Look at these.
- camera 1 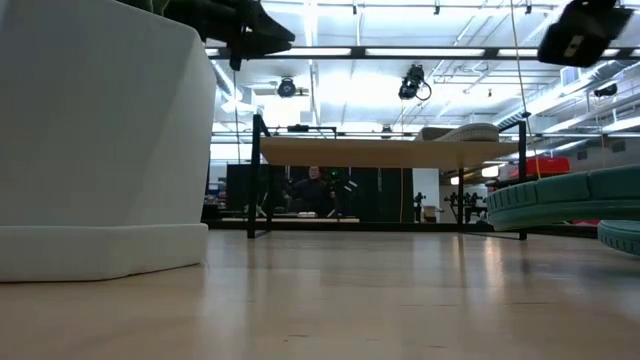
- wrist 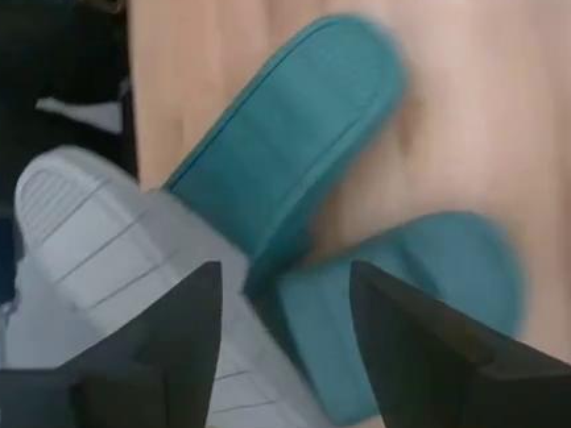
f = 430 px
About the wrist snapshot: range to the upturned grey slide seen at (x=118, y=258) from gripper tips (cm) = 14.1
